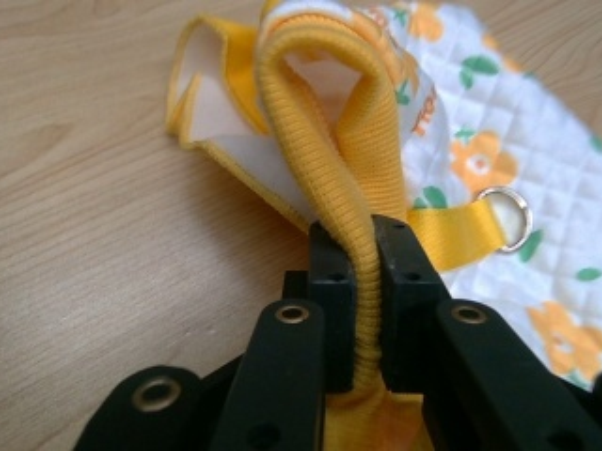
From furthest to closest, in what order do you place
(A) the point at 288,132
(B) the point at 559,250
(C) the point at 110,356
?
1. (B) the point at 559,250
2. (C) the point at 110,356
3. (A) the point at 288,132

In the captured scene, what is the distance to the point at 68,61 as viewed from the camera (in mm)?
167

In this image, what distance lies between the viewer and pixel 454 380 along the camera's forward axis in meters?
0.06

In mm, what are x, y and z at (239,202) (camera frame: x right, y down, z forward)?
(-22, -9, 152)

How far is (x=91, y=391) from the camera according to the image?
4.60 inches

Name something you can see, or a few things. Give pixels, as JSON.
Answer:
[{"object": "metal ring", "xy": [508, 218]}]

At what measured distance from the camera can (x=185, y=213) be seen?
0.479ft

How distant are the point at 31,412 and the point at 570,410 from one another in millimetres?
127

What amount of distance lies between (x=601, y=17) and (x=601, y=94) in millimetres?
79

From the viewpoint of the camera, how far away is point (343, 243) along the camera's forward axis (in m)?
0.09

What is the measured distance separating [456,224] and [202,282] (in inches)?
3.78

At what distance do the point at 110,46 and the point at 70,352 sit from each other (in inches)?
4.95

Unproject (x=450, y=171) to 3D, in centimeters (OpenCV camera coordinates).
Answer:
(6.4, -2.3, 17.3)

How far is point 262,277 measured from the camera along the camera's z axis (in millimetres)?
141

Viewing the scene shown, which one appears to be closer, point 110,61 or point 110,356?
point 110,356

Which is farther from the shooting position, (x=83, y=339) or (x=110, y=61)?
(x=110, y=61)

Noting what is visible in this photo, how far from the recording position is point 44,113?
15.4cm

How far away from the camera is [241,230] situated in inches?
5.79
